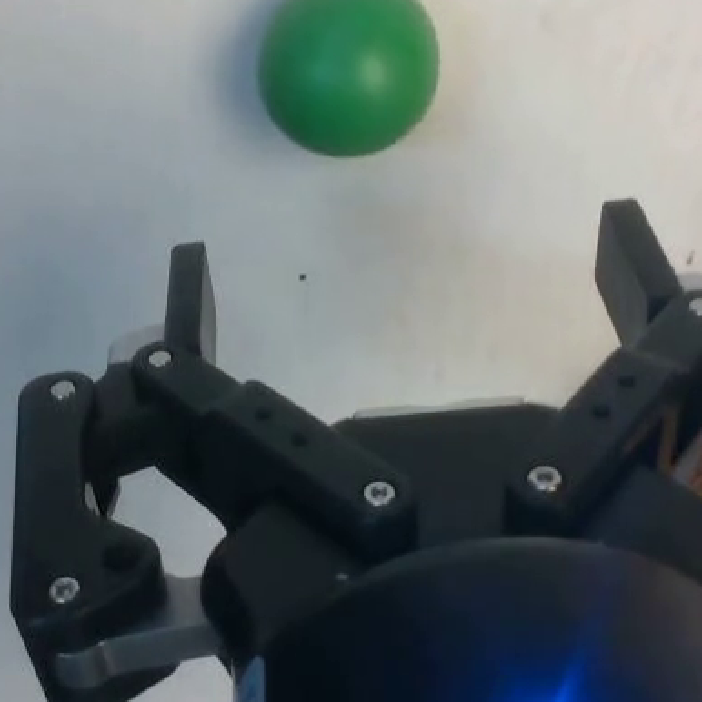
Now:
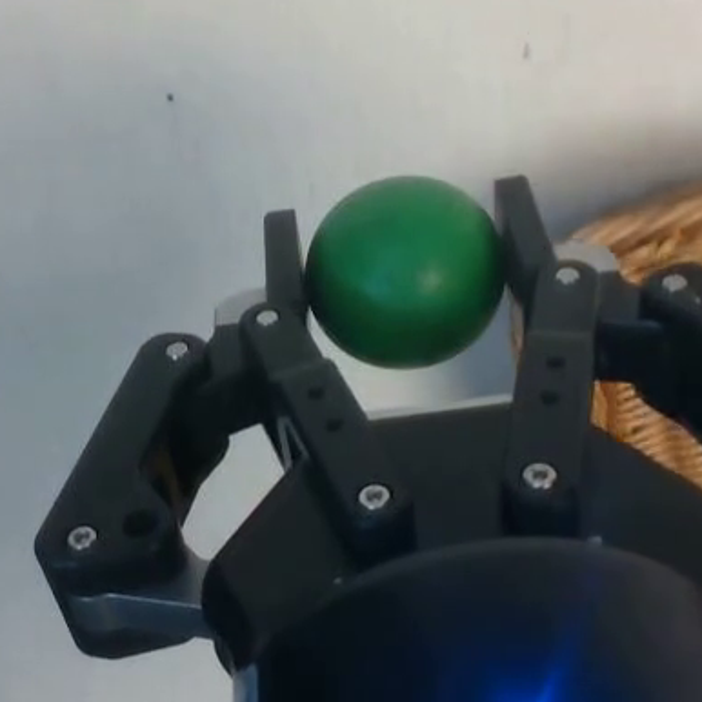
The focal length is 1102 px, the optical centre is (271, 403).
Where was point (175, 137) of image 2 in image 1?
[302, 318]
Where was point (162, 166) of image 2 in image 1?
[283, 345]
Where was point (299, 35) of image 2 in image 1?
[451, 229]
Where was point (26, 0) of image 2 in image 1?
[163, 178]
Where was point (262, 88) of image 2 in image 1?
[403, 277]
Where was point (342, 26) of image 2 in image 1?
[499, 223]
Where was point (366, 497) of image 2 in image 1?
moved
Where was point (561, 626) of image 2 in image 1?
on the gripper
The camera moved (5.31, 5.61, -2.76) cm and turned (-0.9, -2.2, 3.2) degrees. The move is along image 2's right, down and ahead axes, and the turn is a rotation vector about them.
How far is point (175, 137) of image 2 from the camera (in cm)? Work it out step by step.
In image 1: (302, 318)
Lens distortion: small
Without the rotation = (302, 318) rotated by (0.9, 2.2, -3.2) degrees = (339, 298)
Disparity in x = 339 - 175 = 164 px
Pixels from centre = 339 - 271 = 68 px
Depth = (focal length · move right - pixels from centre · move ahead) / disparity = (1102 · 5.31 - 68 · (-2.76)) / 164 = (5851.62 - (-187.68)) / 164 = 6039.3 / 164 = 36.8 cm
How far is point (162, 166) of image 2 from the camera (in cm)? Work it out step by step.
In image 1: (283, 345)
Lens distortion: small
Without the rotation = (283, 345) rotated by (0.9, 2.2, -3.2) degrees = (322, 326)
Disparity in x = 322 - 162 = 160 px
Pixels from centre = 322 - 271 = 51 px
Depth = (focal length · move right - pixels from centre · move ahead) / disparity = (1102 · 5.31 - 51 · (-2.76)) / 160 = (5851.62 - (-140.76)) / 160 = 5992.38 / 160 = 37.5 cm
